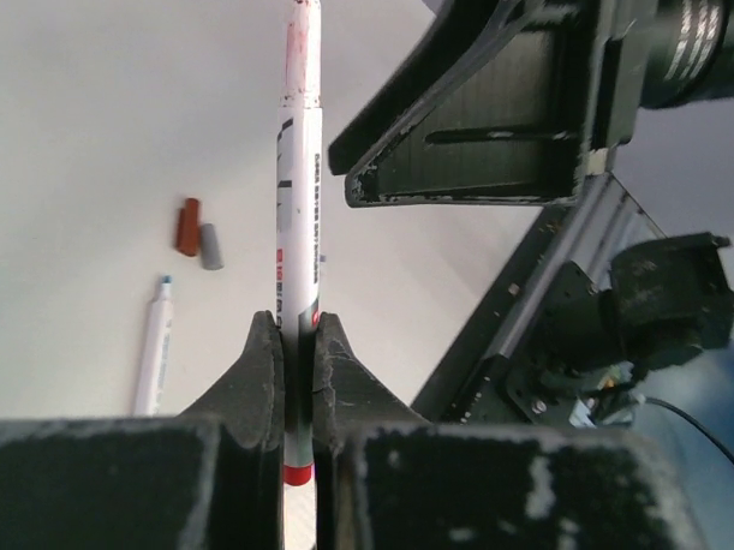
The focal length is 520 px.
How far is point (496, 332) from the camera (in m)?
0.46
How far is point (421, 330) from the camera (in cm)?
41.6
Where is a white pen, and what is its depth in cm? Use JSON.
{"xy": [300, 141], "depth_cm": 11.1}
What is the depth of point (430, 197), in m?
0.19
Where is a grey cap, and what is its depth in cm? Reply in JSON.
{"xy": [212, 262], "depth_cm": 34.8}
